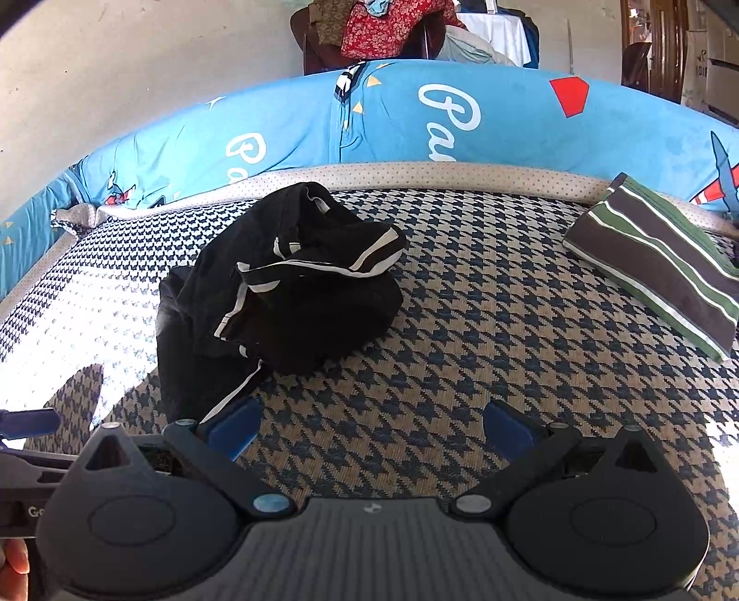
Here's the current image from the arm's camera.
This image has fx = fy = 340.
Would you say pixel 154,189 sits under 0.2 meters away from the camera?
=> No.
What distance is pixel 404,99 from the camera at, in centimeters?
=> 39.1 centimeters.
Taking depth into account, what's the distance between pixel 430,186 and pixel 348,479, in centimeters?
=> 36.2 centimeters.
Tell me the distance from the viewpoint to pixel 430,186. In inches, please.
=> 16.5 inches.
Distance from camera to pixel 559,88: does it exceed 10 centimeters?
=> Yes.
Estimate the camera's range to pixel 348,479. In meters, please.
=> 0.196 meters.
